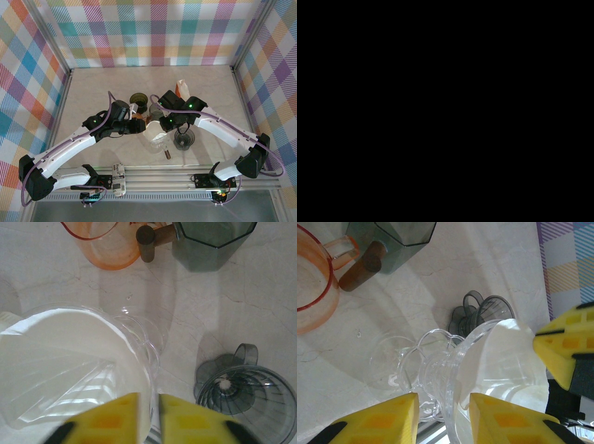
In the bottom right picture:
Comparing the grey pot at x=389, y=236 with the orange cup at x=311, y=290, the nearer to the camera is the grey pot.
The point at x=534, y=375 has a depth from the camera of 153 millimetres.
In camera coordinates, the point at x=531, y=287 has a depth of 540 millimetres.
